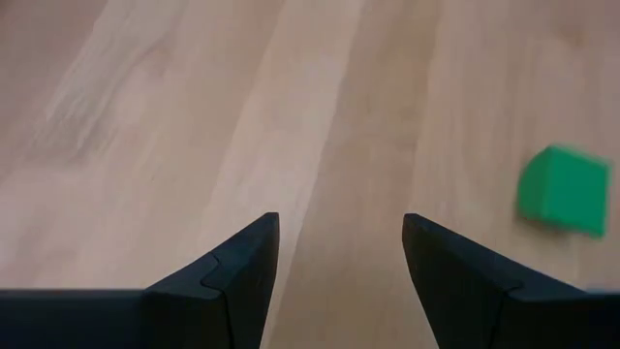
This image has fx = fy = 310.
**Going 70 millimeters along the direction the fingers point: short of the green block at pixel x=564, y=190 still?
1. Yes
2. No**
2

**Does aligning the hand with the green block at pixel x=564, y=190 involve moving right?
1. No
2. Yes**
2

